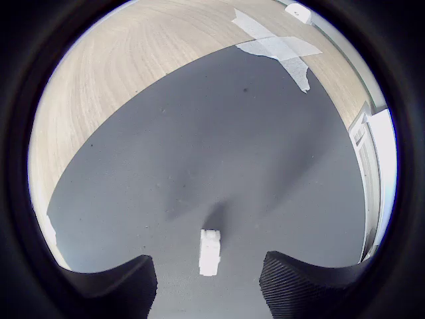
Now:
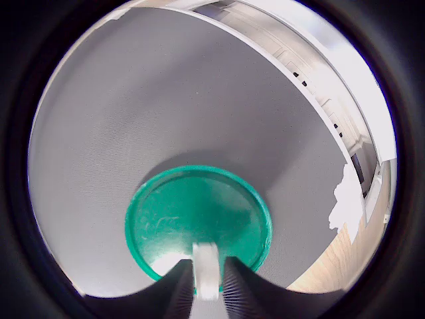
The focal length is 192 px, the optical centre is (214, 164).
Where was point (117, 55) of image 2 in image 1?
[327, 225]
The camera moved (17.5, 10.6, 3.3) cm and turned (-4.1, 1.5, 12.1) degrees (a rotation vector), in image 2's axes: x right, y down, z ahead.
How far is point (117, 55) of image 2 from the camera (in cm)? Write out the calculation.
Same point in image 1: (327, 225)
Lens distortion: too large to triangulate
Depth by eye: about 9.2 cm
